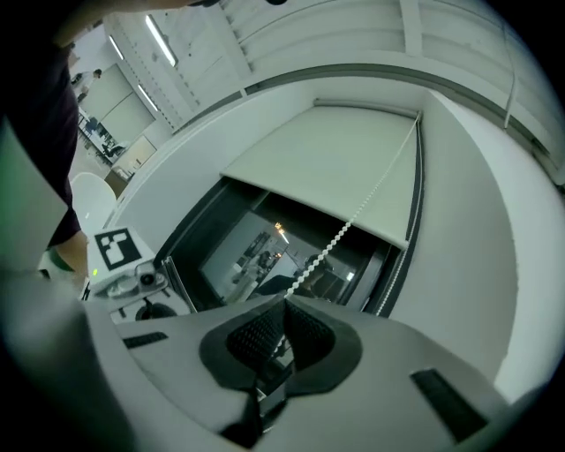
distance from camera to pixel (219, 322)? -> ~59 mm
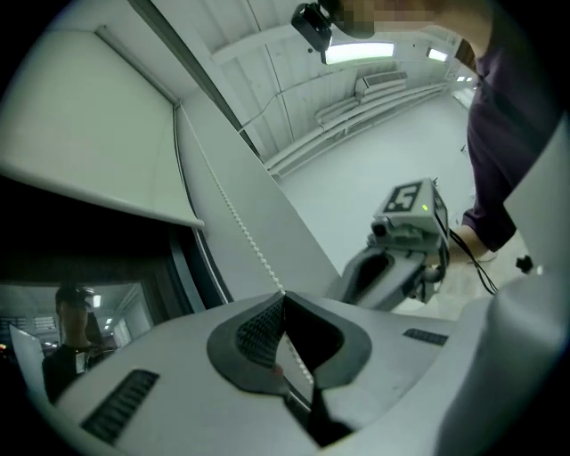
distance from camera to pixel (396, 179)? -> ~1600 mm
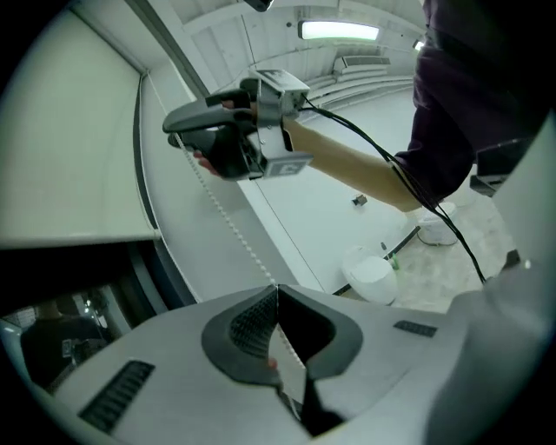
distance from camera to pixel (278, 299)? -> ~98 mm
